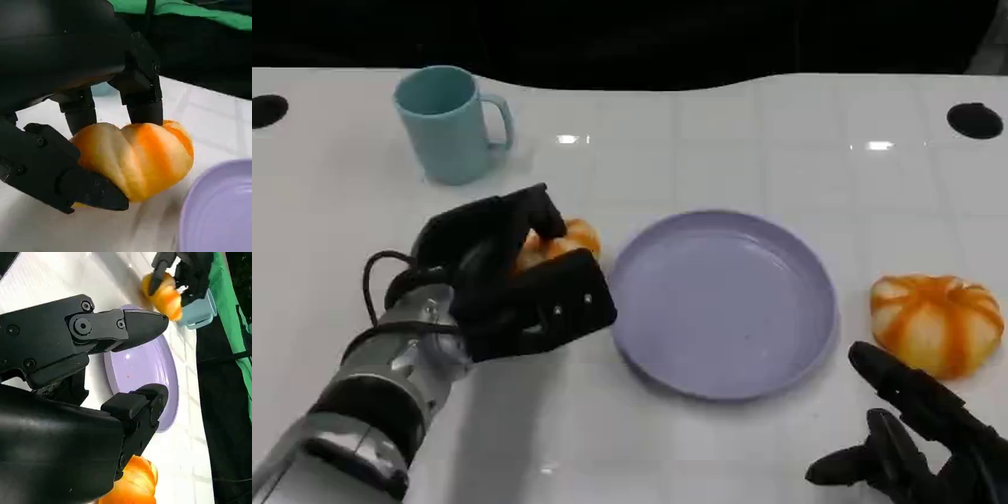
camera to the plate @ (241, 209) distance pls Answer: Estimated at 6.8 in.
camera to the spot at (221, 57) distance pls Answer: Estimated at 21.8 in.
camera to the spot at (197, 224) distance pls Answer: Estimated at 6.1 in.
camera to the spot at (206, 161) distance pls Answer: Estimated at 9.0 in.
